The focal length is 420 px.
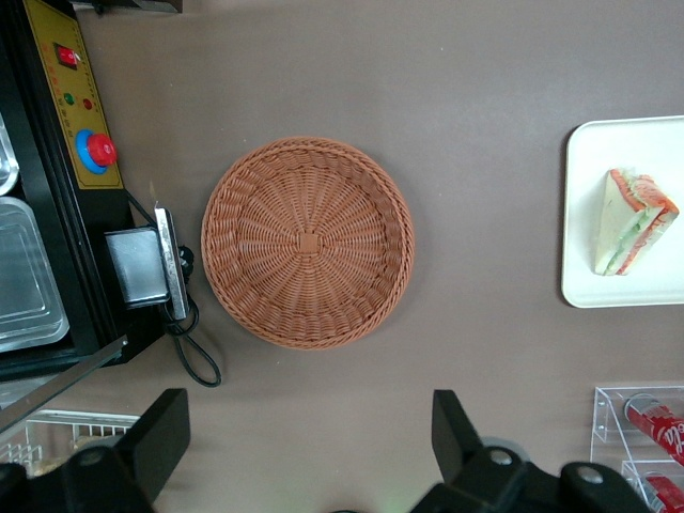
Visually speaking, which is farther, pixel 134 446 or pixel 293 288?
pixel 293 288

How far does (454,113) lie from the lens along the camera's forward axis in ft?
1.893

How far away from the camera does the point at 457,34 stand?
0.558m

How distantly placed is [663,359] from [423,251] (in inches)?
15.86

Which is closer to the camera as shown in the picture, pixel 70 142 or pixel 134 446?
pixel 134 446

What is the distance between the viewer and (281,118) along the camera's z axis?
0.589 metres

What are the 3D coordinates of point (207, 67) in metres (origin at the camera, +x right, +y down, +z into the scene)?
(-0.193, -0.274, 0.581)

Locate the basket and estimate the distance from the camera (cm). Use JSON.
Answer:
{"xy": [308, 242], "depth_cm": 60.3}

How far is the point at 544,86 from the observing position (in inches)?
22.22

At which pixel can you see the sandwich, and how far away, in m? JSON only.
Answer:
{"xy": [631, 223], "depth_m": 0.508}

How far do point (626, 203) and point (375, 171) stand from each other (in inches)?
12.48

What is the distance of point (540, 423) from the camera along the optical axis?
2.154 feet

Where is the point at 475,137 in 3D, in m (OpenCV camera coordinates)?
(0.183, -0.176, 0.581)

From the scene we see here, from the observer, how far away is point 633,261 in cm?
56.5

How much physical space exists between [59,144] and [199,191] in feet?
0.590

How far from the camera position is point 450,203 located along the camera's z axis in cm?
60.0

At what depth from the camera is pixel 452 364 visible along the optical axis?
0.646m

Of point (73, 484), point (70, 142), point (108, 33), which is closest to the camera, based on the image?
point (73, 484)

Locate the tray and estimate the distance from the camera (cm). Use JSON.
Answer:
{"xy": [590, 278], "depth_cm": 60.7}

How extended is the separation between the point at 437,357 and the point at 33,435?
693 mm
